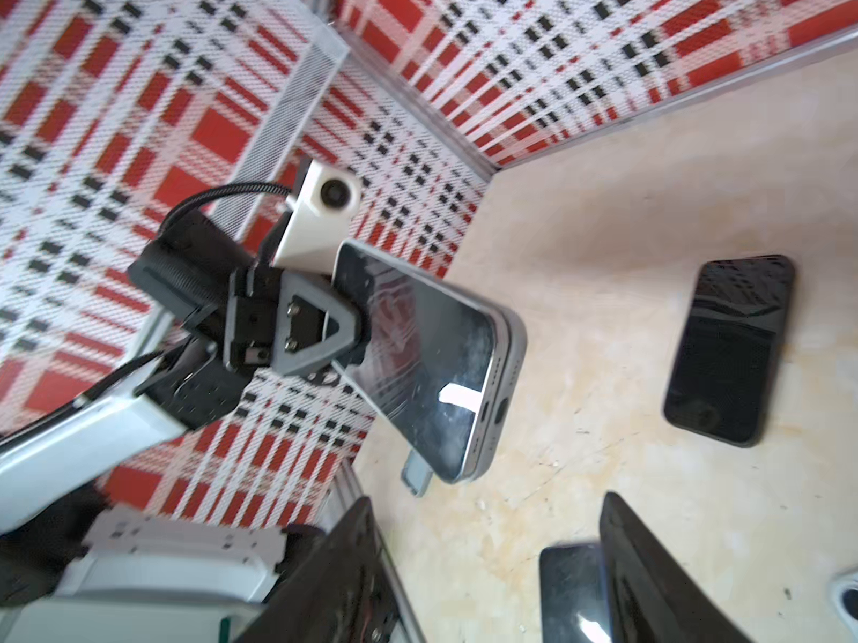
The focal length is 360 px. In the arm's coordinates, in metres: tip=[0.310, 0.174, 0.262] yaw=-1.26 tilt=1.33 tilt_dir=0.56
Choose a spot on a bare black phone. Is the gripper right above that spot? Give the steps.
Bare black phone: at (727, 356)
Going straight down, the gripper lands at: (771, 607)
Gap right in the picture ≈ 0.048 m, after correcting for the viewing angle (in raw pixels, the point is left of the landing spot)
Gap up in the picture ≈ 0.149 m
Picture right, in the arm's axes = (cos(yaw), sin(yaw)) = (cos(-1.26), sin(-1.26)) = (0.306, -0.952)
Picture up, in the arm's axes = (-sin(yaw), cos(yaw)) = (0.952, 0.306)
Move = gap right · picture right + gap up · picture up = 0.048 · (0.306, -0.952) + 0.149 · (0.952, 0.306) = (0.157, 0.000) m
Goal = tip + move = (0.310, 0.174) + (0.157, 0.000) = (0.467, 0.174) m
Length of the move = √(0.157² + 0.000²) = 0.157 m
Lined up (within 0.02 m)? 0.157 ≥ 0.02, so no
